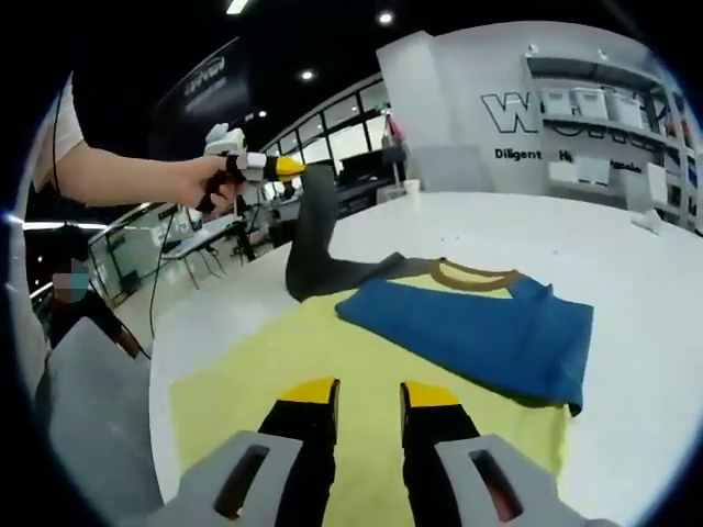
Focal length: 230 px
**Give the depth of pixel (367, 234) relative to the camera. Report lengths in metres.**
0.598 meters

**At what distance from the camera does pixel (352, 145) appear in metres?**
3.682 meters

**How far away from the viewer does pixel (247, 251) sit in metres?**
0.871 meters

